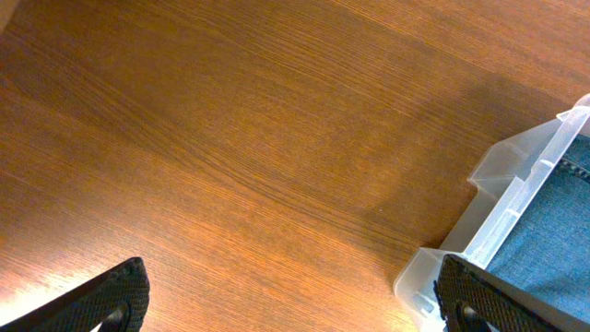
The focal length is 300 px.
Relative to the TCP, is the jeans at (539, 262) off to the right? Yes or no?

yes

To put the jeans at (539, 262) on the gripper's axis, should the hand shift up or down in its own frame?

down

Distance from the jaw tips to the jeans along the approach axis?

14.1 centimetres

